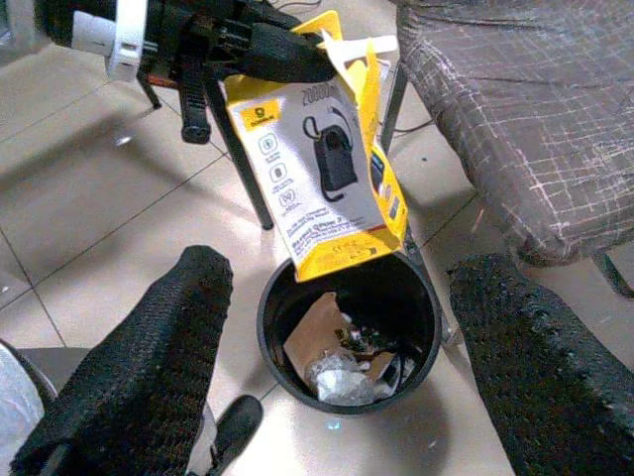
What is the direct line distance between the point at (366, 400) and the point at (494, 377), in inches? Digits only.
22.6
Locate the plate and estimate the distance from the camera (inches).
no plate in this image
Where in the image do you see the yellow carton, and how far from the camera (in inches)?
(332, 182), 11.1 inches
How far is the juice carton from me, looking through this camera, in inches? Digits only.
not in frame
